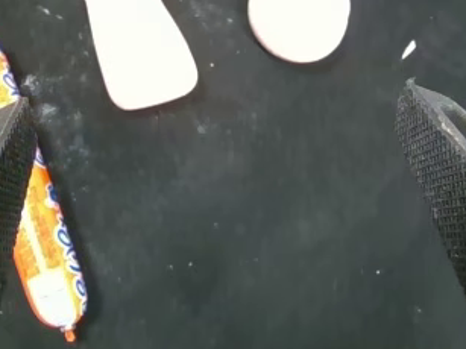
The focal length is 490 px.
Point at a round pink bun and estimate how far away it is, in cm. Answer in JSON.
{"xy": [299, 8], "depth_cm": 31.8}
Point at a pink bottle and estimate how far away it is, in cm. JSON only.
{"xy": [135, 43], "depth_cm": 28.7}
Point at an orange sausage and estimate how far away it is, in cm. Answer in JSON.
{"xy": [46, 242], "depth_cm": 24.0}
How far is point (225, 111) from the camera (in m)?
0.314
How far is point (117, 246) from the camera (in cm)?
27.1
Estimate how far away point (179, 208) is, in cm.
28.6
